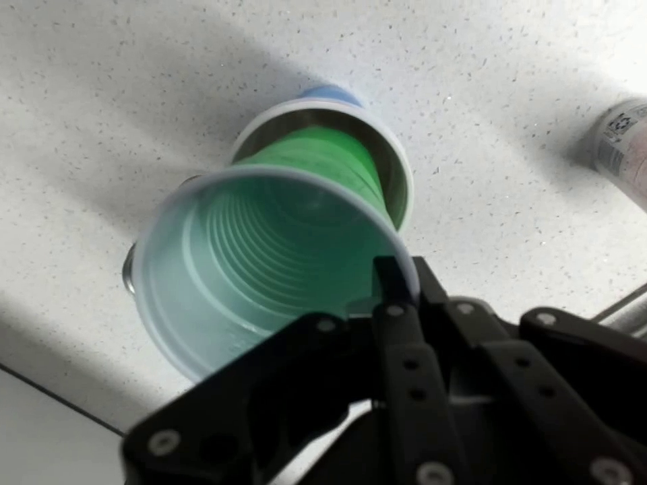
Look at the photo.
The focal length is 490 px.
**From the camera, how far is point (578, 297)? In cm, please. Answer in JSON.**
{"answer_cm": 40.2}

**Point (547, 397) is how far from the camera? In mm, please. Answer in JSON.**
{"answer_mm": 89}

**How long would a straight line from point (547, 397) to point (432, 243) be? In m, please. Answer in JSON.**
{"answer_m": 0.304}

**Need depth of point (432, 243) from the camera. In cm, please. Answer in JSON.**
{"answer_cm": 38.8}

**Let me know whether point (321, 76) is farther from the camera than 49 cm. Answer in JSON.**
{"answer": false}

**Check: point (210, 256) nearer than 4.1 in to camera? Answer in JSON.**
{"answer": false}

